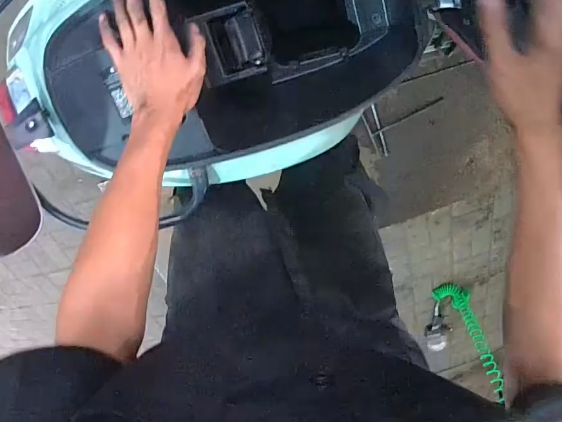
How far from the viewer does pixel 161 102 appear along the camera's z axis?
43.8 centimetres

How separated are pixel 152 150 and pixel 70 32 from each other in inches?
7.95

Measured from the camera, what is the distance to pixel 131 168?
1.304 feet

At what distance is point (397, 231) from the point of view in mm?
1670

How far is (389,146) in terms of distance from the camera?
1.37 metres

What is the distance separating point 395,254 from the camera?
1.76 metres

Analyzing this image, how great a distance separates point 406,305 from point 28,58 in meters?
2.00

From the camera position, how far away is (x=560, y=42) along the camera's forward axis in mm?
230

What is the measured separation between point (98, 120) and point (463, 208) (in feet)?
5.01

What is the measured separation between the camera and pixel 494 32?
0.25m

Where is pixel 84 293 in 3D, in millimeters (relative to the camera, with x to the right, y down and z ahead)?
(-159, 73, 295)

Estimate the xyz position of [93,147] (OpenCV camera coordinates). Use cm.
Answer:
(-26.5, -8.2, 51.5)

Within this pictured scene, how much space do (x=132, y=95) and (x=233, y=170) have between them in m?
0.21

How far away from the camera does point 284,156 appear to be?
0.62 metres

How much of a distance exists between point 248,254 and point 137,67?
0.942ft

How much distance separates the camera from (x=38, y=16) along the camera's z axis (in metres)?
0.46

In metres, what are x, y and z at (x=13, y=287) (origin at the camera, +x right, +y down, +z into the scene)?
(-1.444, 0.483, 1.807)
